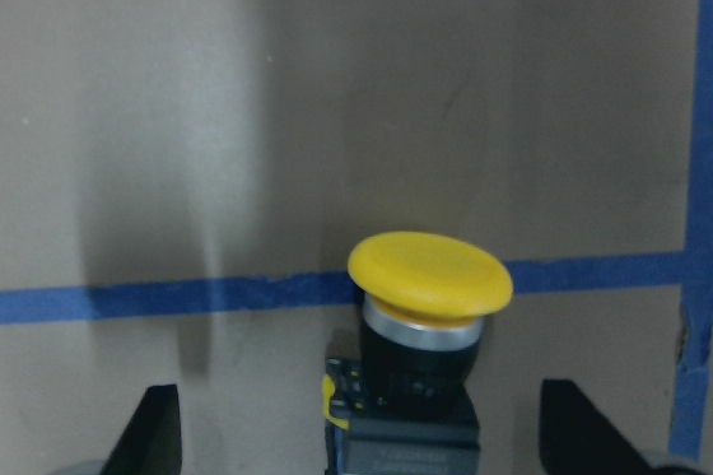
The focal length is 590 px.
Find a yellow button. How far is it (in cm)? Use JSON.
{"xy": [430, 276], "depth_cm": 13.6}
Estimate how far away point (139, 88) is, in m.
0.152
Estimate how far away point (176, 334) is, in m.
0.165
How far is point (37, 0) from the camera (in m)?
0.147
